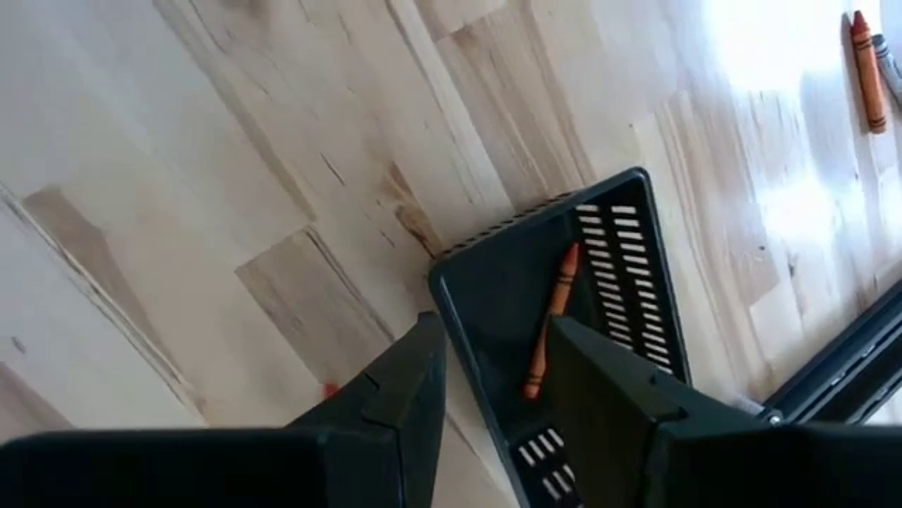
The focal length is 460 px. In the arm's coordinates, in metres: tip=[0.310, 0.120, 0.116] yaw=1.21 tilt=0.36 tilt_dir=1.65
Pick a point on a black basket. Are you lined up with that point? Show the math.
Black basket: pixel (619, 212)
Where the gripper would land: (399, 240)
Error right in the picture ≈ 0.104 m
Error up in the picture ≈ 0.014 m
Picture right, in the arm's axes = (cos(yaw), sin(yaw)) = (cos(1.21), sin(1.21)) = (0.353, 0.936)
Picture up, in the arm's axes = (-sin(yaw), cos(yaw)) = (-0.936, 0.353)
Move = error right * picture right + error up * picture up = 0.104 * (0.353, 0.936) + 0.014 * (-0.936, 0.353) = (0.024, 0.102) m
New position = tip + move = (0.310, 0.120) + (0.024, 0.102) = (0.334, 0.222) m
Distance to move = sqrt(0.024^2 + 0.102^2) = 0.105 m
Lined up (within 0.02 m)? 0.105 >= 0.02, so no
